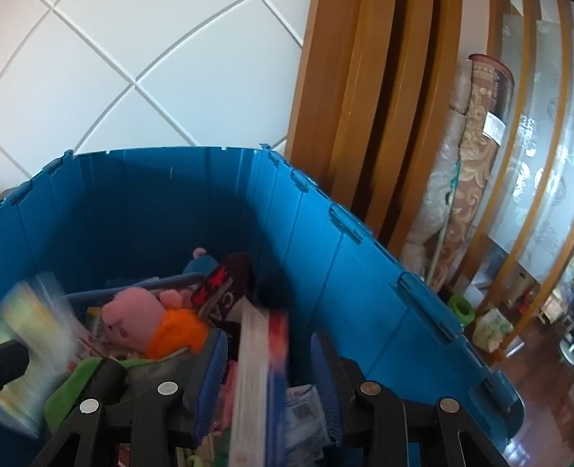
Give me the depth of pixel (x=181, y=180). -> 48.4 centimeters, roughly.
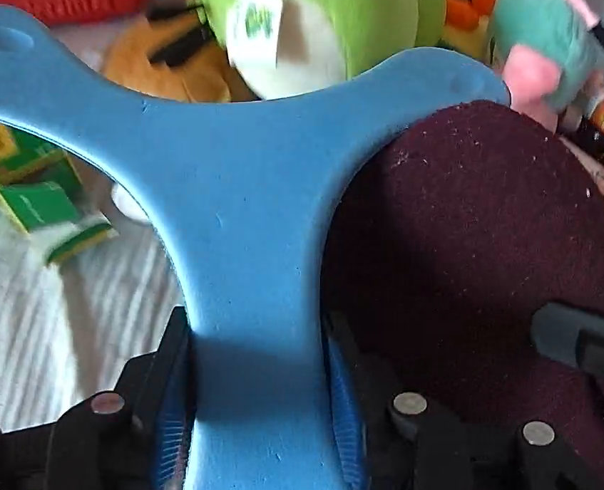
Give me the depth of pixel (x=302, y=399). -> 10.4 centimeters, roughly.
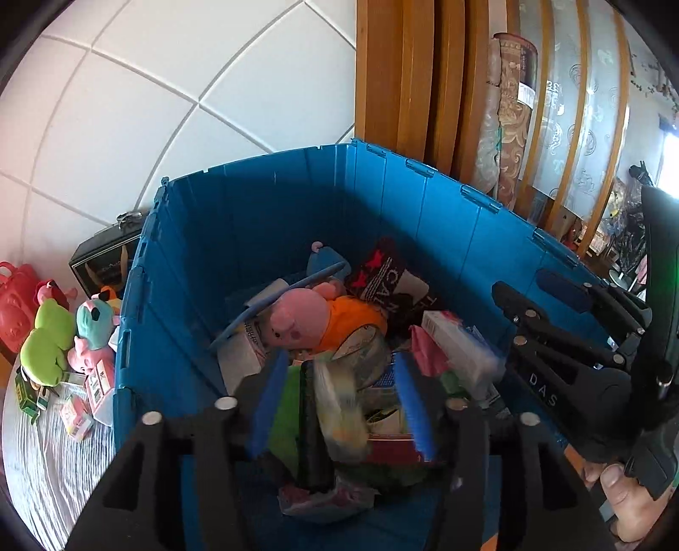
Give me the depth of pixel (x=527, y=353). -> 9.4 centimeters, roughly.
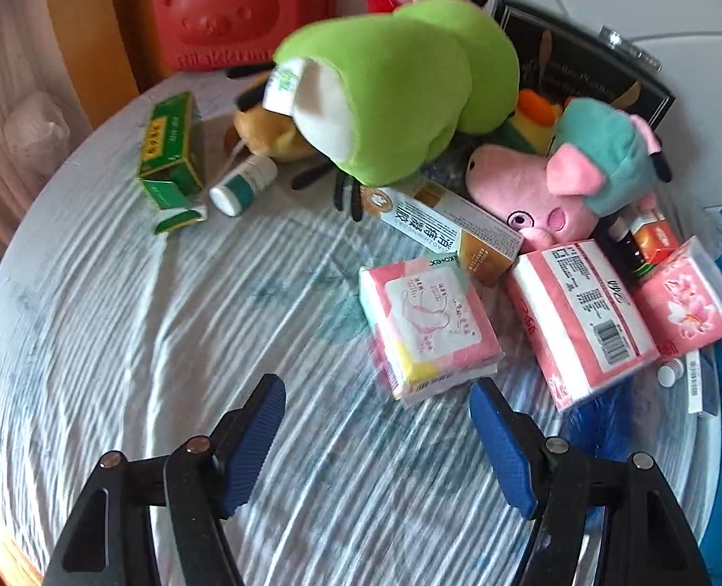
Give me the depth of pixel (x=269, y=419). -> 9.9 centimeters, roughly.
